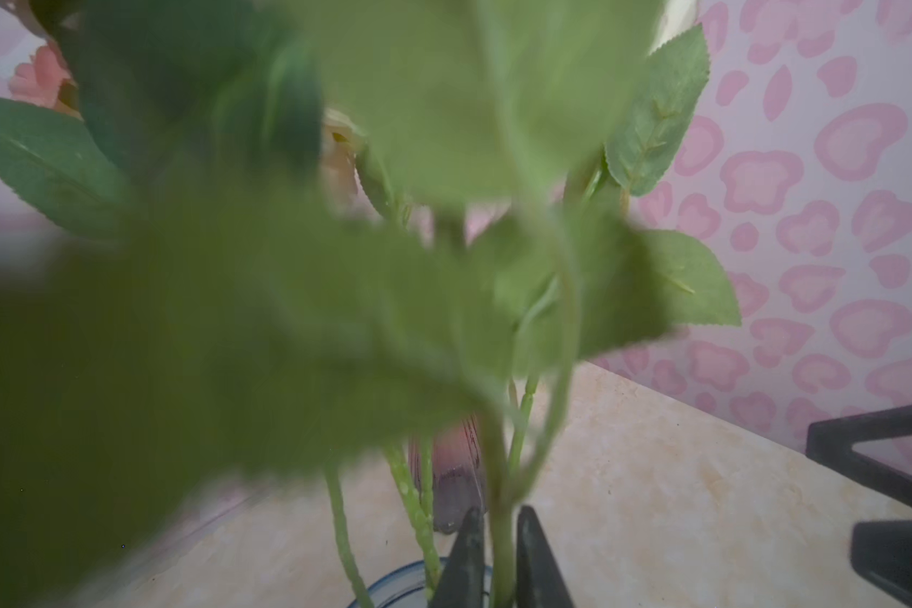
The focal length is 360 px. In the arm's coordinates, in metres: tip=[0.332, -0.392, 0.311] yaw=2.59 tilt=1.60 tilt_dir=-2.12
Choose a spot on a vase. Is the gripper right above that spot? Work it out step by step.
Vase: at (405, 597)
Where the gripper would land: (494, 528)
Error right in the picture ≈ -0.041 m
Error up in the picture ≈ 0.027 m, after correcting for the viewing angle (in raw pixels, the point is below the landing spot)
Picture right, in the arm's axes = (cos(yaw), sin(yaw)) = (cos(2.59), sin(2.59)) = (-0.852, 0.524)
Picture up, in the arm's axes = (-sin(yaw), cos(yaw)) = (-0.524, -0.852)
Move = error right · picture right + error up · picture up = -0.041 · (-0.852, 0.524) + 0.027 · (-0.524, -0.852) = (0.021, -0.044) m
New position = tip + move = (0.332, -0.392) + (0.021, -0.044) = (0.353, -0.436) m
Length of the move = √(0.021² + (-0.044)²) = 0.049 m
Lined up (within 0.02 m)? 0.049 ≥ 0.02, so no
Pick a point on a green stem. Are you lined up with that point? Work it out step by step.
Green stem: at (430, 563)
Where the gripper would land: (494, 528)
Error right in the picture ≈ -0.032 m
Error up in the picture ≈ 0.037 m, after correcting for the viewing angle (in raw pixels, the point is below the landing spot)
Picture right, in the arm's axes = (cos(yaw), sin(yaw)) = (cos(2.59), sin(2.59)) = (-0.852, 0.524)
Picture up, in the arm's axes = (-sin(yaw), cos(yaw)) = (-0.524, -0.852)
Move = error right · picture right + error up · picture up = -0.032 · (-0.852, 0.524) + 0.037 · (-0.524, -0.852) = (0.008, -0.048) m
New position = tip + move = (0.332, -0.392) + (0.008, -0.048) = (0.340, -0.440) m
Length of the move = √(0.008² + (-0.048)²) = 0.049 m
Lined up (within 0.02 m)? 0.049 ≥ 0.02, so no
